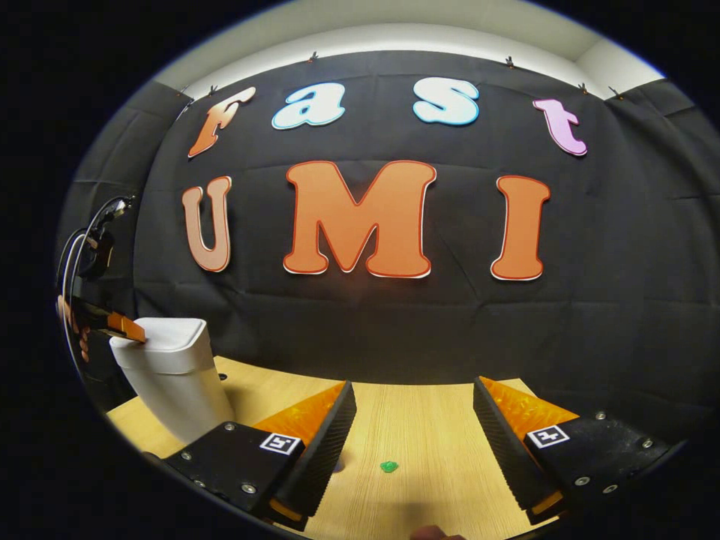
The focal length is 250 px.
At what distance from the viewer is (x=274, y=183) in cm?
55.8

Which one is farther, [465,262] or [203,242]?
[203,242]

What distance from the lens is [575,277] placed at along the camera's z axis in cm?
44.9

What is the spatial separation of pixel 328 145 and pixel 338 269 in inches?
13.95

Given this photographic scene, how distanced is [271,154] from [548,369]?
41.74 inches

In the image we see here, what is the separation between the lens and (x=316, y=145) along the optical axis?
1.745 ft

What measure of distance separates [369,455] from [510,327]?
47.6 cm

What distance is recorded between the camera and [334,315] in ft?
1.885

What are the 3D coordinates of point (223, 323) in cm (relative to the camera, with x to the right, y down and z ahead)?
(-43.8, 18.2, 65.6)

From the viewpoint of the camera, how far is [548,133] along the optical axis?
419 millimetres

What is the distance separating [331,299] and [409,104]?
0.608 m

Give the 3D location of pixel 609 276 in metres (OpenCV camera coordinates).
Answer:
(0.719, 0.014, 0.416)

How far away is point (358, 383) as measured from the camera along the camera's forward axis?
60.9cm

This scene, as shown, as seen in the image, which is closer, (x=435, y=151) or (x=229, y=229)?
(x=435, y=151)

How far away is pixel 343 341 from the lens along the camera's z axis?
58.6cm

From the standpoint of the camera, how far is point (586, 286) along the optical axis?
442 mm

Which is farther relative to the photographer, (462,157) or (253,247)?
(253,247)

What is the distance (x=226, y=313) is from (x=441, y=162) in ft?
2.455

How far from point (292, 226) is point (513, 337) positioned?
0.643m

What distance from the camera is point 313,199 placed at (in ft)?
1.764

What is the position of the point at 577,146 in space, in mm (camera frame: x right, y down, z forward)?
(626, -448, 402)
